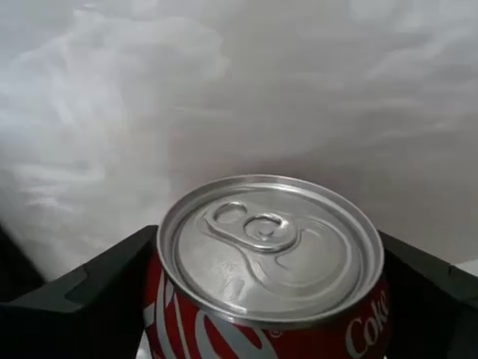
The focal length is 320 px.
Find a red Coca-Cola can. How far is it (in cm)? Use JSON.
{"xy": [271, 263], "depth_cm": 7.7}
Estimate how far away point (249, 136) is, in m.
0.106
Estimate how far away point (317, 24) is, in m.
0.086
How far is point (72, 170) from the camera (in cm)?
12.2
